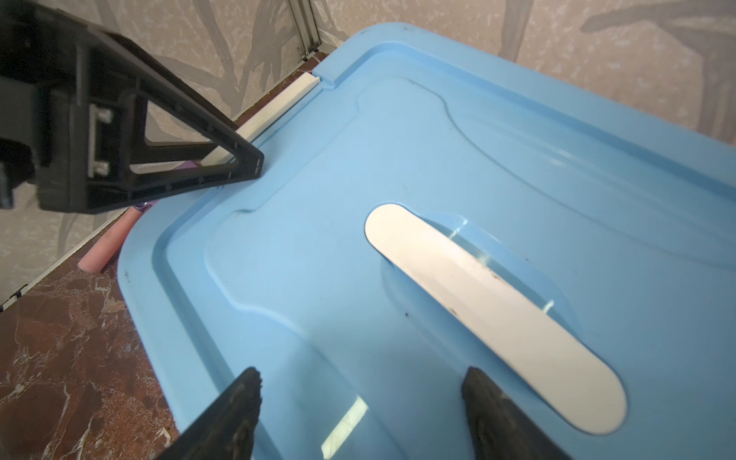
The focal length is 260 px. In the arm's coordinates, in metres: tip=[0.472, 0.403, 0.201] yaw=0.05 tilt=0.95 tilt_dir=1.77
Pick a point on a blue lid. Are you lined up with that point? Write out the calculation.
Blue lid: at (588, 197)
Where the gripper would land if it went straight down: (360, 379)
Gap right in the picture ≈ 0.105 m
Gap up in the picture ≈ 0.067 m
Picture right, in the arm's axes = (cos(yaw), sin(yaw)) = (cos(0.05), sin(0.05)) = (0.999, 0.050)
Picture up, in the arm's axes = (-sin(yaw), cos(yaw)) = (-0.050, 0.999)
Move = gap right * picture right + gap up * picture up = 0.105 * (0.999, 0.050) + 0.067 * (-0.050, 0.999) = (0.102, 0.072) m
Goal = tip + move = (0.472, 0.403) + (0.102, 0.072) = (0.574, 0.475) m
Distance to move = sqrt(0.102^2 + 0.072^2) = 0.125 m
Lined up (within 0.02 m)? 0.125 >= 0.02, so no
